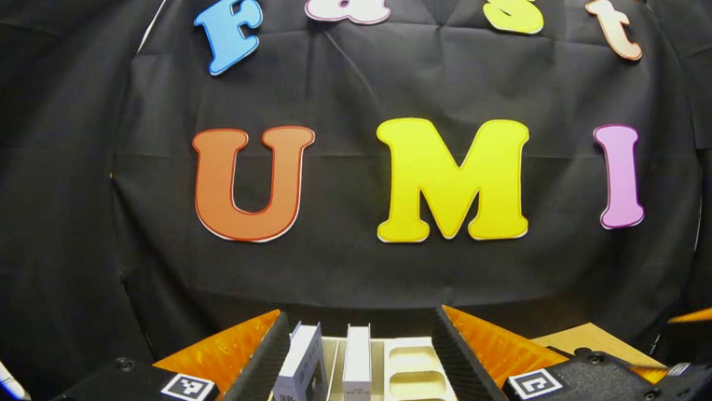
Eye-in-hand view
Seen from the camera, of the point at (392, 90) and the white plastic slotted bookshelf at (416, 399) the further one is the point at (392, 90).
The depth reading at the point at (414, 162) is 0.606 meters.
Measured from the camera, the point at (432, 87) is 0.614 meters away.
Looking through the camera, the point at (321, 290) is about 0.610 meters away.
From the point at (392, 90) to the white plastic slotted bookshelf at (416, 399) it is 0.674 meters.
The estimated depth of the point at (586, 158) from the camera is 0.549 meters.
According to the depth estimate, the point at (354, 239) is 0.615 meters from the camera.
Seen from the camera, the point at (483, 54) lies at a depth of 0.595 meters.
